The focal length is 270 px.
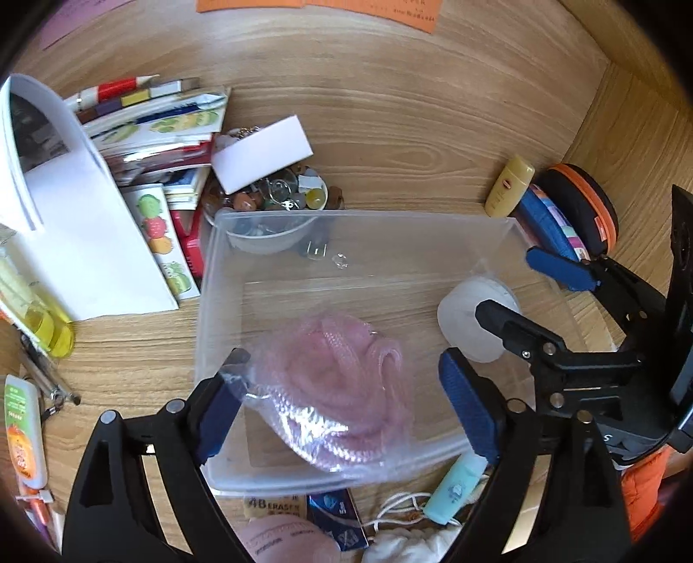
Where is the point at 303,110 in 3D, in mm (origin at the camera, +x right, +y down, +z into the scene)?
(-40, -159, 211)

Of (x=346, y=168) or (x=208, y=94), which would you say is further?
(x=346, y=168)

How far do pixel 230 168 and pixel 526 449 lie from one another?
8.68 inches

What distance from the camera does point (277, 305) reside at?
213 mm

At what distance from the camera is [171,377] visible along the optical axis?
0.159 meters

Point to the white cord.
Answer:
(403,515)

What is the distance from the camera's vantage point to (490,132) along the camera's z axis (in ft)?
0.880

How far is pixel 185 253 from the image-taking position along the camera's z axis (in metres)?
0.171

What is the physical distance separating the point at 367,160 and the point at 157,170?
0.218 metres

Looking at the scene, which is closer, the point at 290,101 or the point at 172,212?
the point at 172,212

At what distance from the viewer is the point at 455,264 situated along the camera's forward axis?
25.8cm

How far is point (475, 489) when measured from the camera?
5.26 inches

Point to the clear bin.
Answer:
[216, 303]

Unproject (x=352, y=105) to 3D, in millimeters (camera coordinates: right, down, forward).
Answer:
(6, -168, 218)

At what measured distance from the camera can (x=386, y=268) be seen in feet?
0.817

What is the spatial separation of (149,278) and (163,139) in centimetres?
10.4

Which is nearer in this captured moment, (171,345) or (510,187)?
(171,345)

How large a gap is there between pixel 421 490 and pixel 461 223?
21.2 cm

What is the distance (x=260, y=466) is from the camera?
5.42 inches

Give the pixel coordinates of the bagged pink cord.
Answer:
(334,389)
